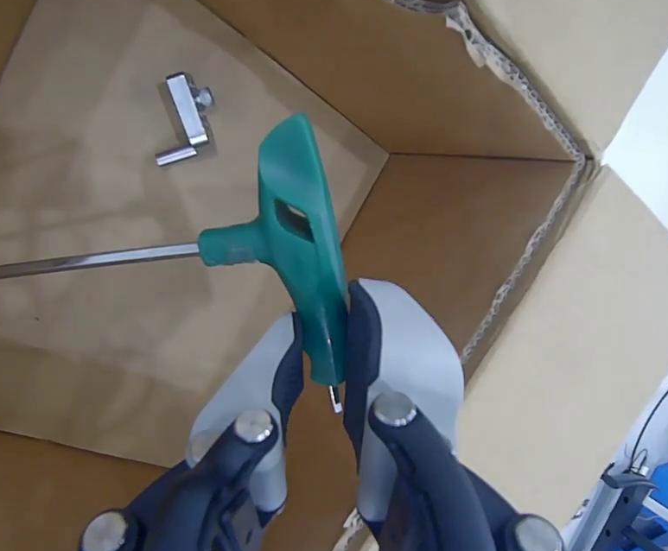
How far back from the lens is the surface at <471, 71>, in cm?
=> Looks like 16.1 centimeters.
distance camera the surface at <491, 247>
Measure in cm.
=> It's roughly 18.7 centimeters from the lens.
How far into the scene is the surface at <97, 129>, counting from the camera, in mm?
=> 230 millimeters from the camera.
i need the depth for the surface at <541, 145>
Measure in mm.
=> The camera is 173 millimeters from the surface at <541, 145>.
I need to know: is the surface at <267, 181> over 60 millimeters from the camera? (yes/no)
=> Yes
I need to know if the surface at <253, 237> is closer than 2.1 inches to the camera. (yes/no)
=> No
